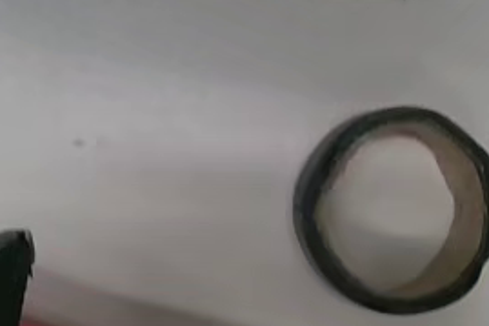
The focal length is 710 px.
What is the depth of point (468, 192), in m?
0.139
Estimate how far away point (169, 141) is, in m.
0.132
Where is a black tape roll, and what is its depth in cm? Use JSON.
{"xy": [460, 175], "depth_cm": 13.9}
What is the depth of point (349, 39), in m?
0.134
